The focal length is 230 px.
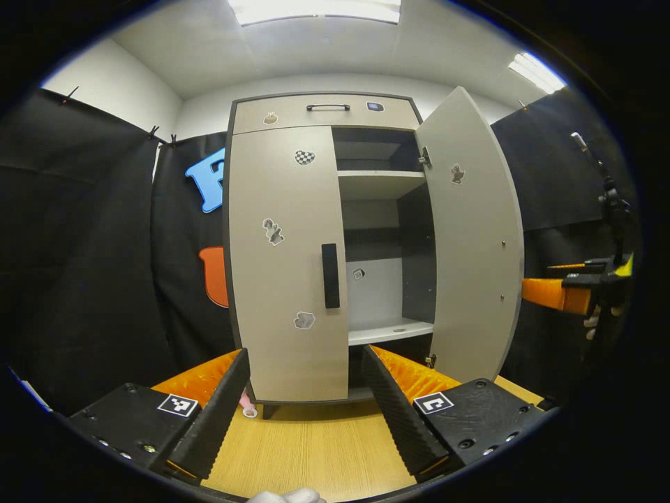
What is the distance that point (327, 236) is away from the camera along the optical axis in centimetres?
49.6

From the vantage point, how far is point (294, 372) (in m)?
0.489

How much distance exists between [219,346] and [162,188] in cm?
92.1

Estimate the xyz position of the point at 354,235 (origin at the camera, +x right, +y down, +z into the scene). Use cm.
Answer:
(6.9, -6.6, 79.3)

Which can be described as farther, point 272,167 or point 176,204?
point 176,204

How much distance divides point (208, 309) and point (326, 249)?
728 millimetres

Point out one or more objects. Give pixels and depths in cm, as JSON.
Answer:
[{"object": "black vertical handle", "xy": [331, 276], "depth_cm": 48.1}, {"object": "grey shoe cabinet", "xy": [322, 115], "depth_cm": 49.9}]

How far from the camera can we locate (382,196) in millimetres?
736

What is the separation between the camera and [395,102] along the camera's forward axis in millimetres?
524

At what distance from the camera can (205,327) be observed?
851mm

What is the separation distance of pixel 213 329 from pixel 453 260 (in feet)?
3.260

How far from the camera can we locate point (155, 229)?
2.604 feet

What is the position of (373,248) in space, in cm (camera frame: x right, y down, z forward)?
(13.8, -1.3, 80.0)

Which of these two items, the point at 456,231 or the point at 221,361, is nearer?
the point at 221,361

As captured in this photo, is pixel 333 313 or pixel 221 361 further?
pixel 333 313

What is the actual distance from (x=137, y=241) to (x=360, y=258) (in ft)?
3.086

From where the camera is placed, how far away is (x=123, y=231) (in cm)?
59.9

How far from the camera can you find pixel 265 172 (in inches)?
18.68
